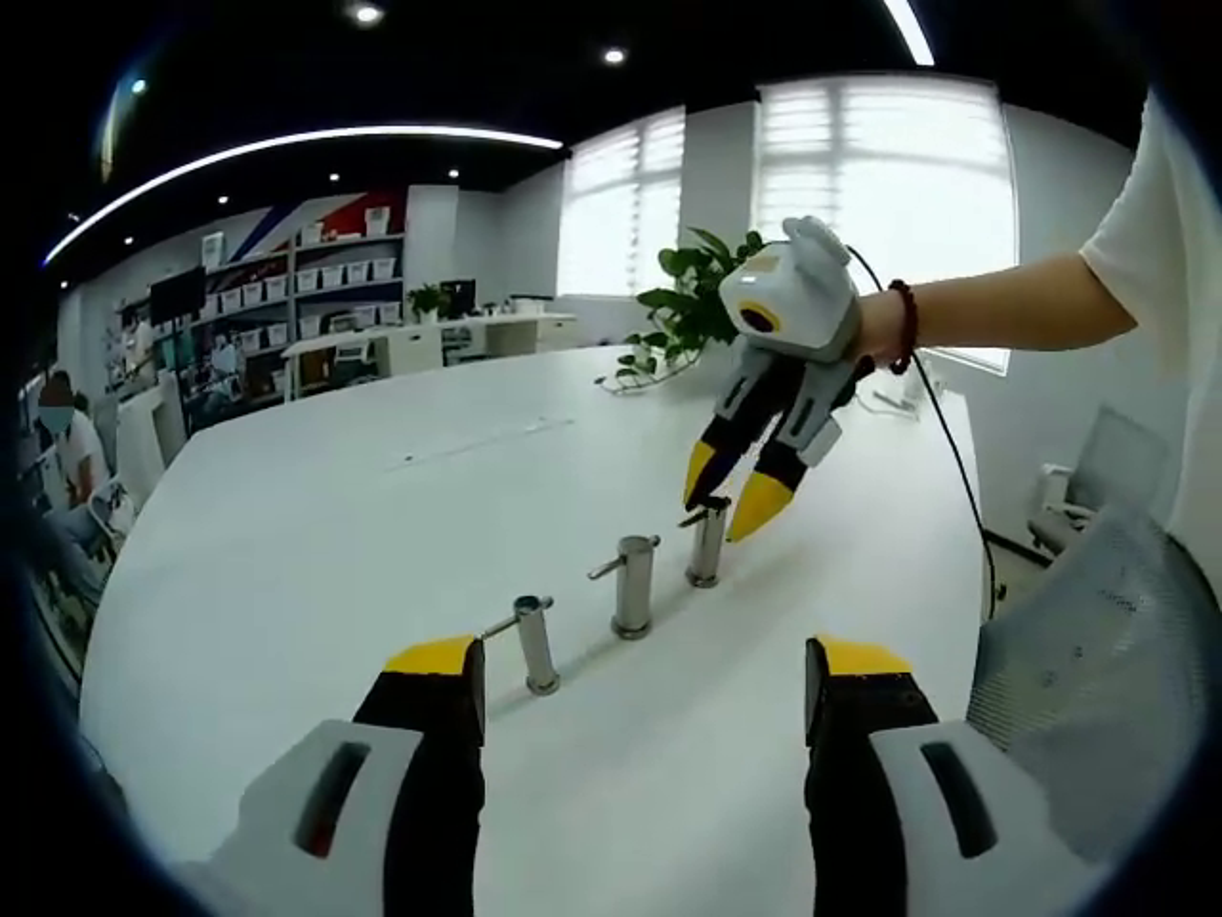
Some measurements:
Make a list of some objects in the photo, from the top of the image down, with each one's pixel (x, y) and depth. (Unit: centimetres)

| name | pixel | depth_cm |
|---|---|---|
| white window blind | [621, 197] | 312.6 |
| white storage bin | [377, 218] | 346.5 |
| white storage bin | [382, 268] | 375.8 |
| white storage bin | [331, 276] | 332.2 |
| green potted plant | [426, 302] | 279.1 |
| white storage bin | [388, 314] | 402.6 |
| green potted plant | [690, 316] | 78.3 |
| white storage bin | [365, 316] | 382.0 |

